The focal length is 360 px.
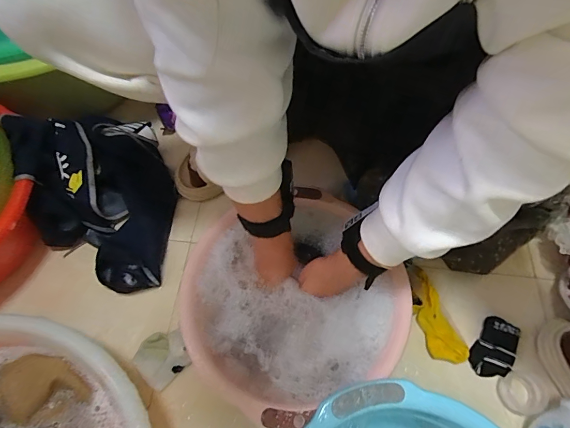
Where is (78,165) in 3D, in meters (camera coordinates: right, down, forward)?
(-0.313, -0.073, 0.558)

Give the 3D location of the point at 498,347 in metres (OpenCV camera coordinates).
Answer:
(0.314, 0.195, 0.531)

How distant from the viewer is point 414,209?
33.3 centimetres

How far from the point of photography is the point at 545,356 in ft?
1.740

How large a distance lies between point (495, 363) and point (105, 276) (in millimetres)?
588

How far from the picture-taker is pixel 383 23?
0.227 meters

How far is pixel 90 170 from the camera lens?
569 millimetres

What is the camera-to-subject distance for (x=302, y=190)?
1.804ft

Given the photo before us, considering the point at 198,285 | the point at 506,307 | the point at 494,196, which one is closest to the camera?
the point at 494,196

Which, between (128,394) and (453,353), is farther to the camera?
(453,353)

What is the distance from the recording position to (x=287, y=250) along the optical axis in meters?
0.488

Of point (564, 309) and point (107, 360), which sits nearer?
point (107, 360)

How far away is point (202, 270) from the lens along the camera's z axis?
19.14 inches

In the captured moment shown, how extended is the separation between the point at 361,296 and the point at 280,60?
31.3 cm

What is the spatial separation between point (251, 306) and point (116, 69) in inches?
12.13

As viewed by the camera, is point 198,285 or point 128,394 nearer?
point 128,394

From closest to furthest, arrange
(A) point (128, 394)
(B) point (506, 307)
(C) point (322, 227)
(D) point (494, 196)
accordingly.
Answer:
1. (D) point (494, 196)
2. (A) point (128, 394)
3. (C) point (322, 227)
4. (B) point (506, 307)

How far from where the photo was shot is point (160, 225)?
24.00 inches

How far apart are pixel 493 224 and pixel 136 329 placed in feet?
1.573

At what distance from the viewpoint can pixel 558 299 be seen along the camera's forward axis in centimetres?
56.7

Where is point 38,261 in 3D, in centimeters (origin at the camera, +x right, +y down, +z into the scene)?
(-38.5, 7.4, 57.7)

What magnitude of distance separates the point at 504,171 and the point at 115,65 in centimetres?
32.6

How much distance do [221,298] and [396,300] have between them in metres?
0.230
